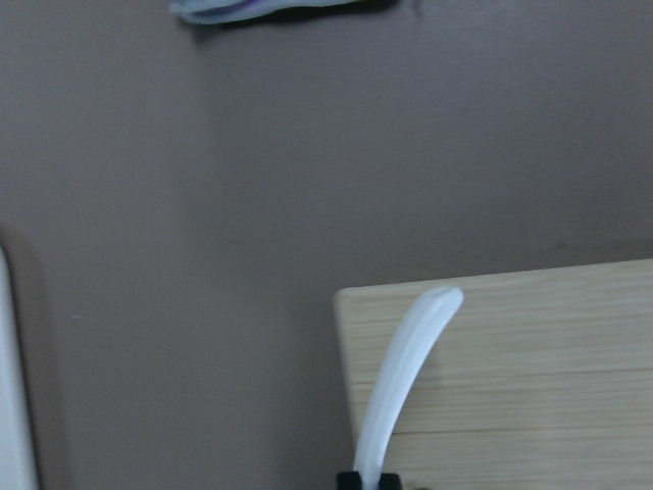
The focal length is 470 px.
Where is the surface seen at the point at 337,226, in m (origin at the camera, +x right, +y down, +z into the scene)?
(0.005, -0.008, 0.227)

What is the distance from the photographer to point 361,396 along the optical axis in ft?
0.689

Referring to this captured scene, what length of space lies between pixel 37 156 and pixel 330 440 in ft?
0.713

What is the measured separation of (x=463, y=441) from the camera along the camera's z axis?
0.201 m

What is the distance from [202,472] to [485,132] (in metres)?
0.220

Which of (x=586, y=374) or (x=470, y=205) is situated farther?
(x=470, y=205)

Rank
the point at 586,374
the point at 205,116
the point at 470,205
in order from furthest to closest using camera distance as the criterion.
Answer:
1. the point at 205,116
2. the point at 470,205
3. the point at 586,374

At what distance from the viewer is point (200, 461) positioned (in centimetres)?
24.6

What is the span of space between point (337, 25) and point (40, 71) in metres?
0.164

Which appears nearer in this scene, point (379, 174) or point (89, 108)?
point (379, 174)

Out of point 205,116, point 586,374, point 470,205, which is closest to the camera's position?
point 586,374

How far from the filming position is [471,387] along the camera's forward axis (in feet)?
0.654

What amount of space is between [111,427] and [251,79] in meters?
0.199

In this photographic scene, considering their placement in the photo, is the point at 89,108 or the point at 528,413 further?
the point at 89,108

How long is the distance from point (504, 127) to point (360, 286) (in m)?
0.097

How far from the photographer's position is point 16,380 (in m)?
0.265

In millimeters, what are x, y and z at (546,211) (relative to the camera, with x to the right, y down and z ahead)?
(96, -14, 208)

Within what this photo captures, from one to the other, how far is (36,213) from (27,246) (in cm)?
1.9

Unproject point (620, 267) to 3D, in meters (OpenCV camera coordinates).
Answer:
(0.116, 0.010, 0.187)

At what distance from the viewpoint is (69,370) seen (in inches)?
10.22

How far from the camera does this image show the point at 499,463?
19.8cm

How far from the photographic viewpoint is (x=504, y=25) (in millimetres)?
209

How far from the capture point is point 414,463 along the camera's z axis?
0.206 meters
